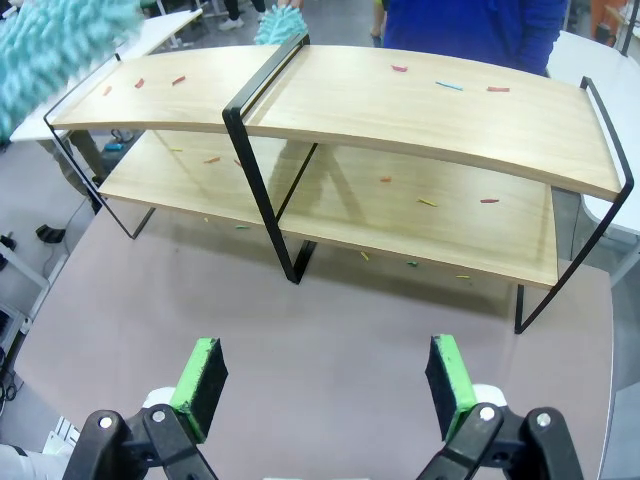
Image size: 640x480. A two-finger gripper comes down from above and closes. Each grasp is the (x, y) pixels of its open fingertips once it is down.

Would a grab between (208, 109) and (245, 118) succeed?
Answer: No

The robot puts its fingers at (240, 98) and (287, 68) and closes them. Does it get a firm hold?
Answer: No

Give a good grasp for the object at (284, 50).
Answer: [[249, 74], [292, 78]]

